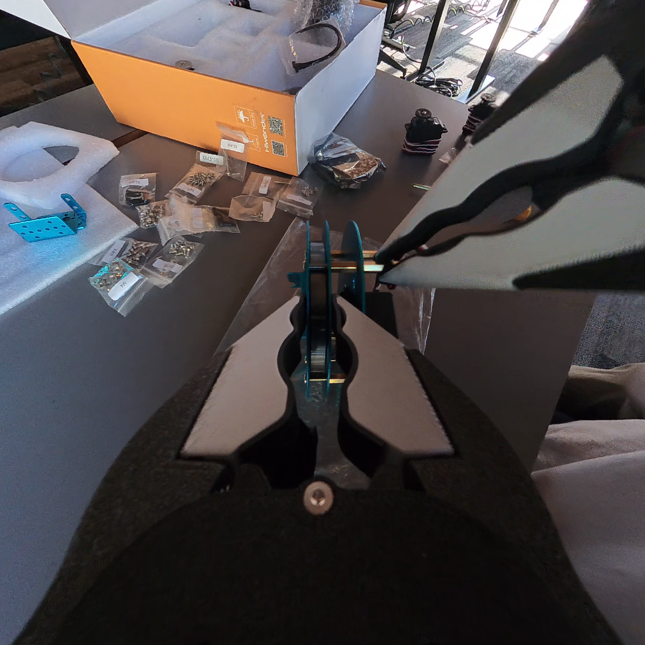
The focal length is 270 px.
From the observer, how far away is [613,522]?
175 mm

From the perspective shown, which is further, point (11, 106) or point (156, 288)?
point (11, 106)

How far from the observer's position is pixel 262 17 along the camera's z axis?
16.38 inches

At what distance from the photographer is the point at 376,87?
1.546 feet

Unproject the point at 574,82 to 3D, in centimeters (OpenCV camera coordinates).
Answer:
(8.3, -7.9, 8.9)

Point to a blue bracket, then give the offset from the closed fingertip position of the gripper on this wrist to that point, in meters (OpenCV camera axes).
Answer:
[48,223], offset (-0.270, -0.083, 0.114)

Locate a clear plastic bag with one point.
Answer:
[265,279]

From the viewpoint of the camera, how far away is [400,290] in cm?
27.8

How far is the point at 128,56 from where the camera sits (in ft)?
0.984

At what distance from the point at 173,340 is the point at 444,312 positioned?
0.257 m

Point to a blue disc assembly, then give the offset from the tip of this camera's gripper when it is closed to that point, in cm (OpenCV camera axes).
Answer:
[352,258], offset (1.7, -2.2, 0.0)

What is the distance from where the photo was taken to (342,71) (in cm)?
35.6

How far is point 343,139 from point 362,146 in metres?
0.046

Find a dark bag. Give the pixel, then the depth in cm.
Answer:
(345, 164), 33.6 cm

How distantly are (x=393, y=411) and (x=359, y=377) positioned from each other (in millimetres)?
15

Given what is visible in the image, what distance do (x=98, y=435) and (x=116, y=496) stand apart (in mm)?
203

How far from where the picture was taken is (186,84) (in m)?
0.300

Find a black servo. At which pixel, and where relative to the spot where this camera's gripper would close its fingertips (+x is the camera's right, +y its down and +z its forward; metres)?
(422, 136), offset (0.134, -0.236, 0.211)

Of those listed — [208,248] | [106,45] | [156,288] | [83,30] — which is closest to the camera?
[156,288]

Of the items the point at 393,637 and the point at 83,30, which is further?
the point at 83,30

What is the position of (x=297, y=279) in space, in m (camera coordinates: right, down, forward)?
(-0.015, -0.025, 0.161)

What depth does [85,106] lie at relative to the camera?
40.3 cm
